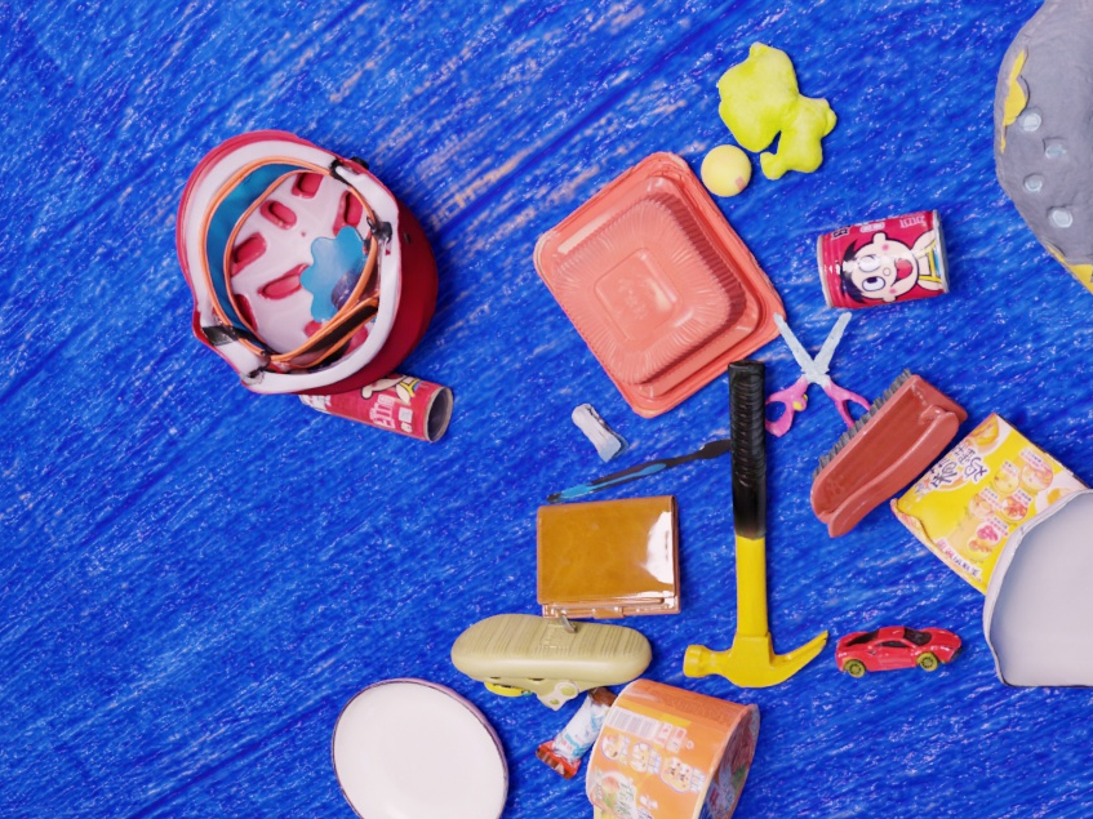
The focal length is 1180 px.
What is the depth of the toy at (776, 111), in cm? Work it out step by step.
Opposite edges: (729, 68), (815, 170)
Actual size parallel to the image plane ≈ 10.6 cm
Size in the image = √((815 − 729)² + (170 − 68)²) = 133 px
Depth = focal length × actual size / size in the image = 1180 × 10.6 / 133 = 94.0 cm
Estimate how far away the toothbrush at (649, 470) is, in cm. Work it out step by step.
Opposite edges: (546, 501), (731, 444)
Actual size parallel to the image plane ≈ 17.3 cm
Size in the image = √((731 − 546)² + (501 − 444)²) = 194 px
Depth = focal length × actual size / size in the image = 1180 × 17.3 / 194 = 105.2 cm
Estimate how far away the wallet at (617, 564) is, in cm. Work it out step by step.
Opposite edges: (536, 559), (679, 559)
Actual size parallel to the image plane ≈ 12.8 cm
Size in the image = 679 − 536 = 143 px
Depth = focal length × actual size / size in the image = 1180 × 12.8 / 143 = 105.6 cm
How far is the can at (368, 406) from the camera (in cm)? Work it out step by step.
Opposite edges: (299, 396), (442, 436)
Actual size parallel to the image plane ≈ 13.7 cm
Size in the image = √((442 − 299)² + (436 − 396)²) = 148 px
Depth = focal length × actual size / size in the image = 1180 × 13.7 / 148 = 109.2 cm
